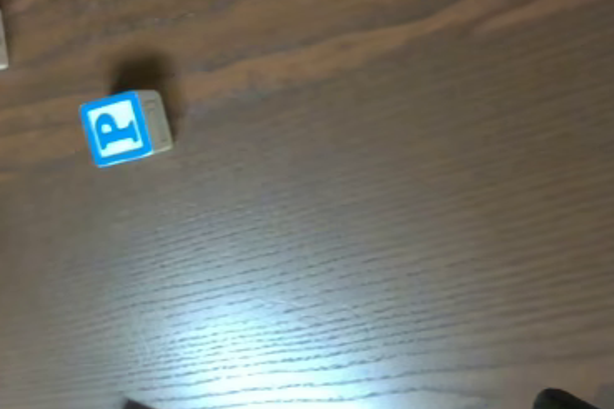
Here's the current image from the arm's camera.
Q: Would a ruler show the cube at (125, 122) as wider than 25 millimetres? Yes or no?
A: Yes.
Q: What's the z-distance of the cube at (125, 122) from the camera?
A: The cube at (125, 122) sits about 24.6 centimetres away.
